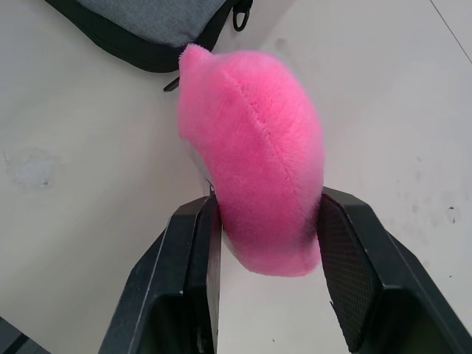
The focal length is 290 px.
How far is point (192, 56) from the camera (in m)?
0.096
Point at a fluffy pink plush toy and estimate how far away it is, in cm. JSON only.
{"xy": [249, 123], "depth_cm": 7.8}
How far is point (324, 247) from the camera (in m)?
0.081
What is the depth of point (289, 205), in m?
0.080
